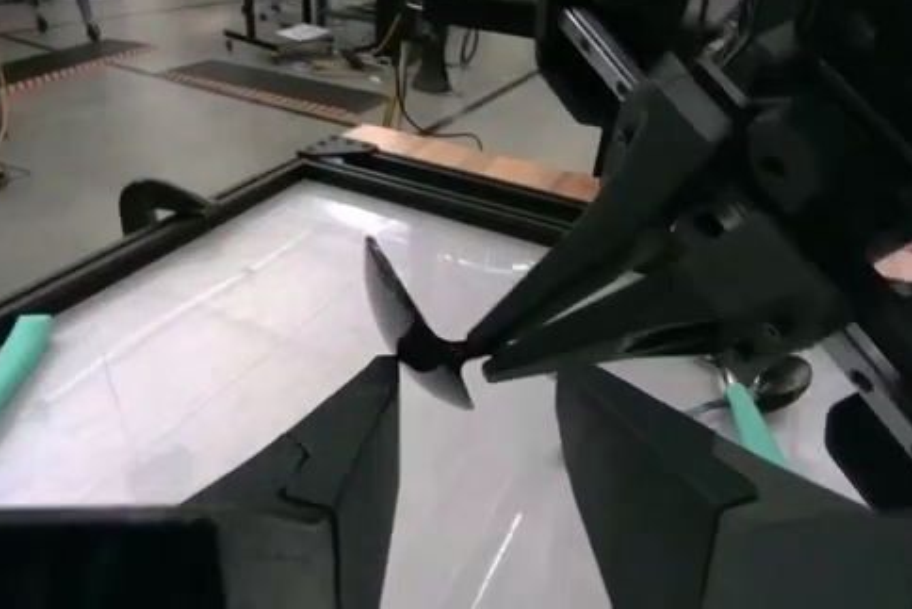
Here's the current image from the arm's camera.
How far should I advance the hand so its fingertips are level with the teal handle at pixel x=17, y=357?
21 centimetres
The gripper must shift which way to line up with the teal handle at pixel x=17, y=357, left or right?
left
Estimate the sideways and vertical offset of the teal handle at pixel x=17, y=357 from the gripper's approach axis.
24 centimetres left, 10 centimetres down
